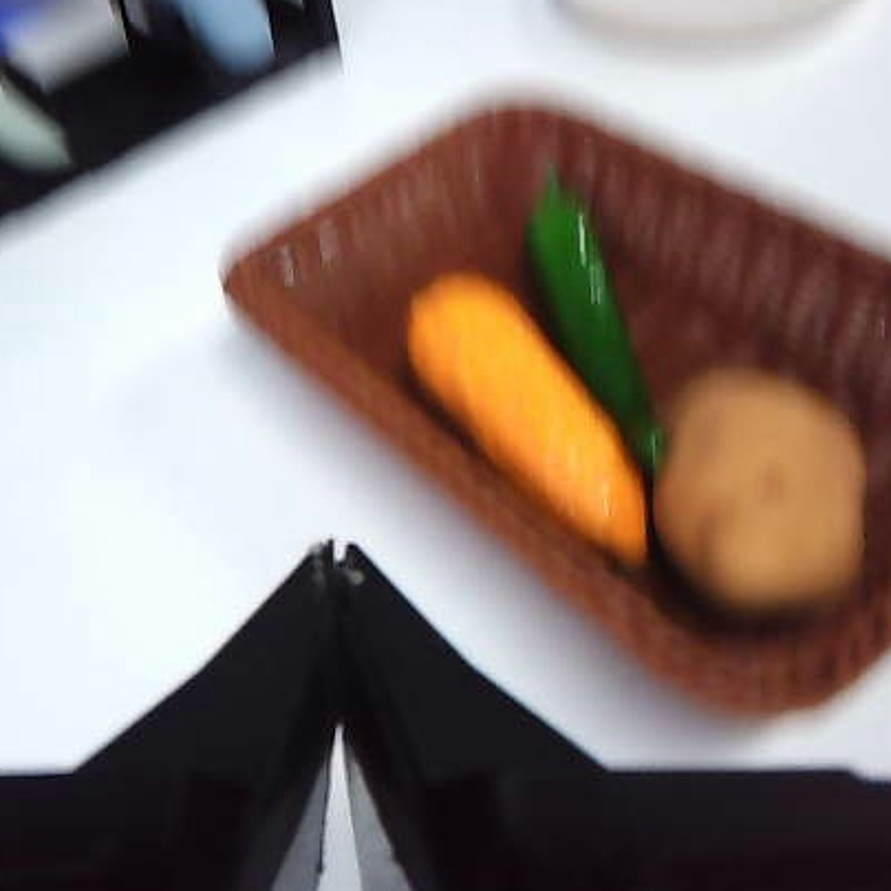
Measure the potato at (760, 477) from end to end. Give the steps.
Physical size ≈ 8.3 cm
Edges: (755, 616), (765, 374)
Size in the image = √((765 - 755)² + (616 - 374)²) = 242 px
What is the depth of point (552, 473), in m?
0.342
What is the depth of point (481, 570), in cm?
38.6
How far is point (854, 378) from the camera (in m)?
0.387
